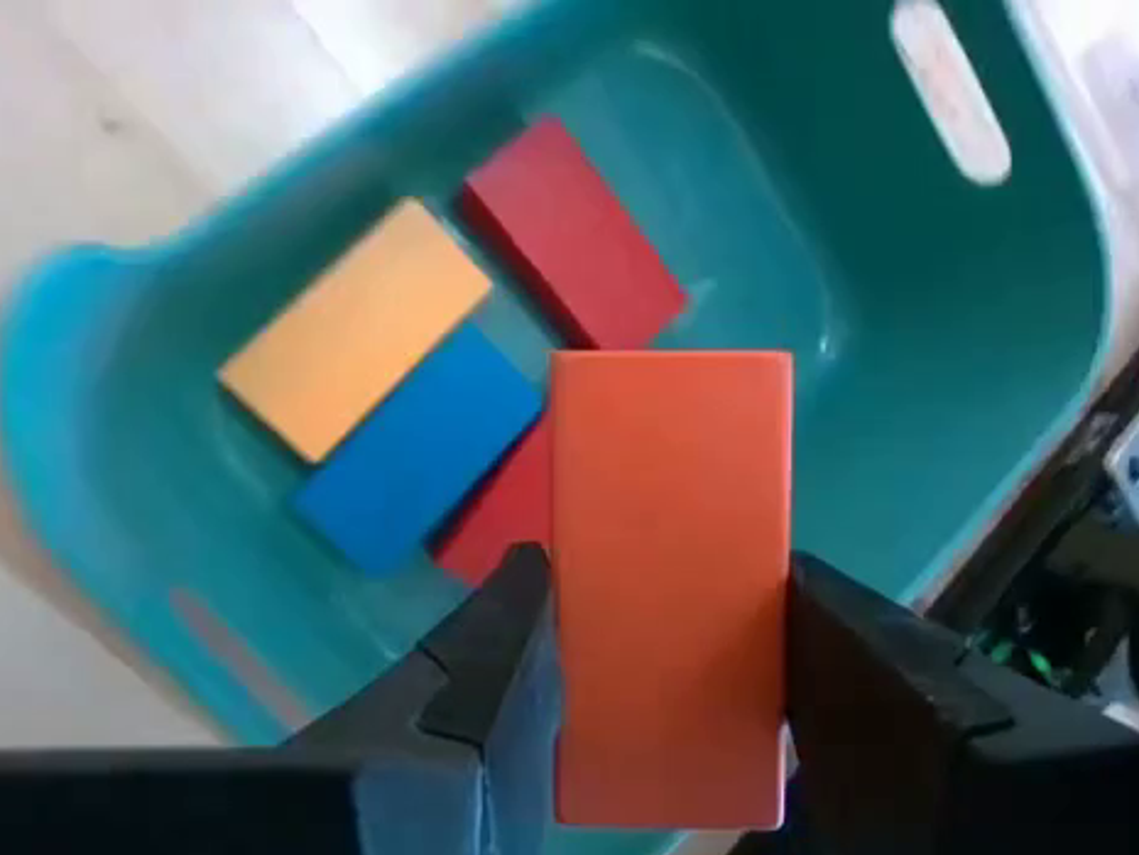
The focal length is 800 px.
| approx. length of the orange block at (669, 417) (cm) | 5 |
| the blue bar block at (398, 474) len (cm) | 6 |
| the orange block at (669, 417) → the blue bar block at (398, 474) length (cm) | 11 |
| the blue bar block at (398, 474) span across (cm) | 3 |
